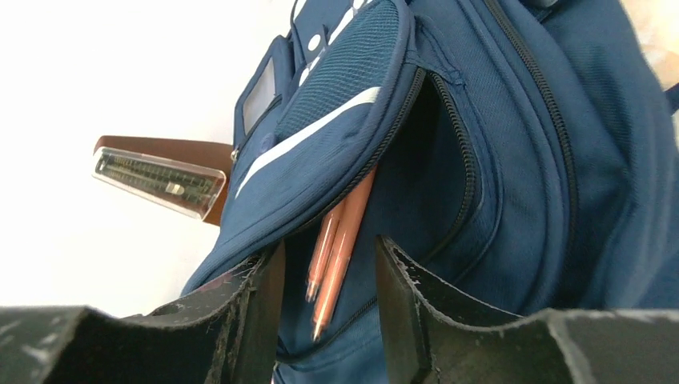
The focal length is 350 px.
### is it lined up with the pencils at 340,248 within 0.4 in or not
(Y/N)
N.

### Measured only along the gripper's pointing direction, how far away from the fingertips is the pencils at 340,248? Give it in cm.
1.0 cm.

